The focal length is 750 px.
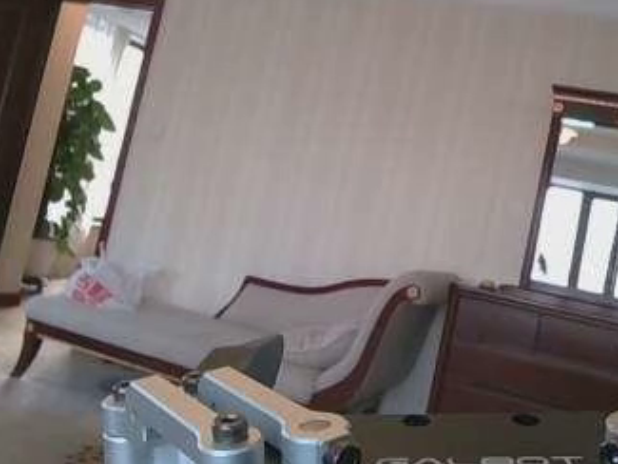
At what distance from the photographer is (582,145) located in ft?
11.42

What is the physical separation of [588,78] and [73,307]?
2715 mm

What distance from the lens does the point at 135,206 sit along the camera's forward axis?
4.46m

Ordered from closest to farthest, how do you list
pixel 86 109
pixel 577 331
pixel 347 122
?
pixel 577 331, pixel 347 122, pixel 86 109

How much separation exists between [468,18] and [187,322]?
2099 millimetres

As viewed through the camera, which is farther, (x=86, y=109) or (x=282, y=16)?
(x=86, y=109)

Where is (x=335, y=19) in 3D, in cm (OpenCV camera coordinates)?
(14.3, -116.0, 404.9)

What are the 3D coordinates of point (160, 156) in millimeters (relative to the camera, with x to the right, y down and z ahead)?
(-835, -436, 4410)

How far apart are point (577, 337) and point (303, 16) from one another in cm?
227.2

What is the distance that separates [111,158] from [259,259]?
6.885 feet

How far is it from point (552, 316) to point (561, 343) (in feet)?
0.38

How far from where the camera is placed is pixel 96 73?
5.06m

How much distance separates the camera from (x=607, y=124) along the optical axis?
3438 millimetres

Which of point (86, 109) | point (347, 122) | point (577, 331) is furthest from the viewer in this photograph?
point (86, 109)

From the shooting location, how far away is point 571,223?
348.2cm

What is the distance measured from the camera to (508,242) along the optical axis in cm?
362.8

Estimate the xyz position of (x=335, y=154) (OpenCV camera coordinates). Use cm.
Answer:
(14.4, -41.4, 400.6)

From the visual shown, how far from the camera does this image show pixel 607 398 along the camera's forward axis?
296.4 centimetres

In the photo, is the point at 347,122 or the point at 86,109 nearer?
the point at 347,122

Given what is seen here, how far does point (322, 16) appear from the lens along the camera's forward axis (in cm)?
407.9

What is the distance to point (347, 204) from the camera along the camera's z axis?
156.18 inches

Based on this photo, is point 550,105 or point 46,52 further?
point 46,52

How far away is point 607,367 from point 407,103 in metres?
1.67
